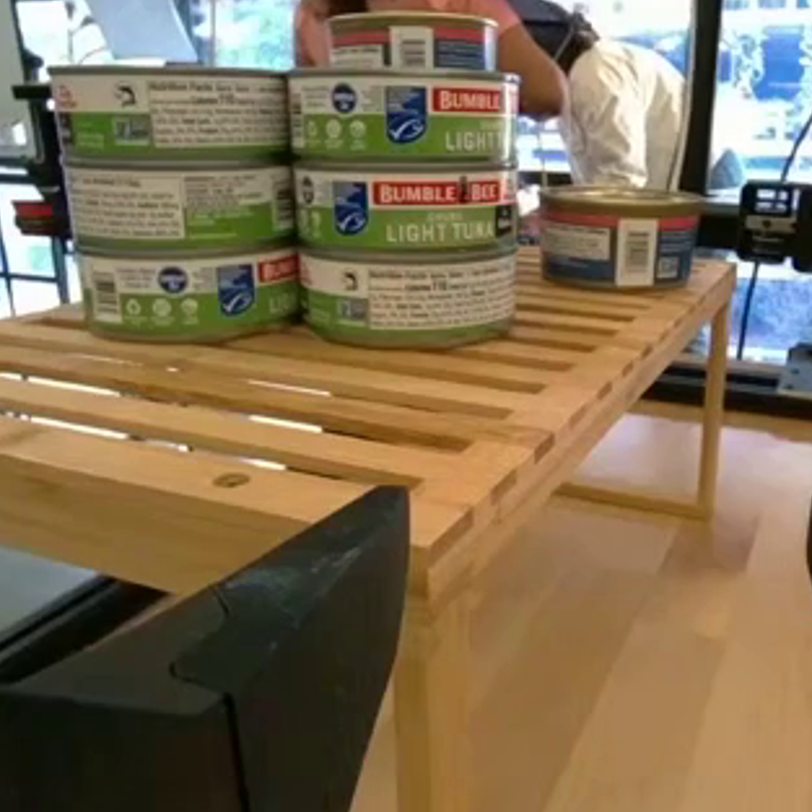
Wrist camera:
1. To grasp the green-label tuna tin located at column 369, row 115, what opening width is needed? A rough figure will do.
1 inch.
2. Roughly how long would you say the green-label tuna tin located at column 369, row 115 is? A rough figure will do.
3 inches.
